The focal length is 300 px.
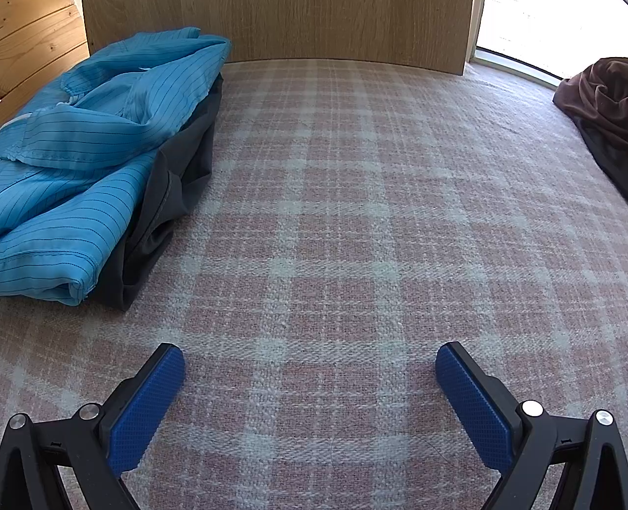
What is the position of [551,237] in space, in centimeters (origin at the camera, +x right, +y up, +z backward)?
(15.0, 1.1, -14.8)

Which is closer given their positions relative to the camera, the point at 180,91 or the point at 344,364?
the point at 344,364

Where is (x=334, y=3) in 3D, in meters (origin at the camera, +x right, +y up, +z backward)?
(0.025, 0.298, -0.267)

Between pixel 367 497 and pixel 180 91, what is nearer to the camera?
pixel 367 497

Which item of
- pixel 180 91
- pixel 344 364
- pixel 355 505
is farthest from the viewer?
pixel 180 91

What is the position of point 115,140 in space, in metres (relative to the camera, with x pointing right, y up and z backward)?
(-0.094, 0.055, -0.114)

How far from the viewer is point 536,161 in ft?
0.655

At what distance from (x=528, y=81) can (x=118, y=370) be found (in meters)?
0.637

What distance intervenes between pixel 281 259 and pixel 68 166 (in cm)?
12.3

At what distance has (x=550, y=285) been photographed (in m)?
0.128

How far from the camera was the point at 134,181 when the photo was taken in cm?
11.9

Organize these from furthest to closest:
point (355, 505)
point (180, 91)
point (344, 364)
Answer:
point (180, 91) → point (344, 364) → point (355, 505)

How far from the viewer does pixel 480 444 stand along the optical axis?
6.6 centimetres

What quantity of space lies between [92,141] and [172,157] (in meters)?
0.044

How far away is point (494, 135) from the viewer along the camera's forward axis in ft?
0.715

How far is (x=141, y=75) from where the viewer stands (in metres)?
0.157

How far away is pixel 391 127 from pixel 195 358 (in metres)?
0.203

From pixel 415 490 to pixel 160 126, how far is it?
19.1 centimetres

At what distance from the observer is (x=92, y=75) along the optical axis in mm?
170

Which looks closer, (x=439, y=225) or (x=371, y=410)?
(x=371, y=410)

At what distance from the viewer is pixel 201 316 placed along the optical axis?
4.76 inches

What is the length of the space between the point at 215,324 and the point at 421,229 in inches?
4.31

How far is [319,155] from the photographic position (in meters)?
0.188
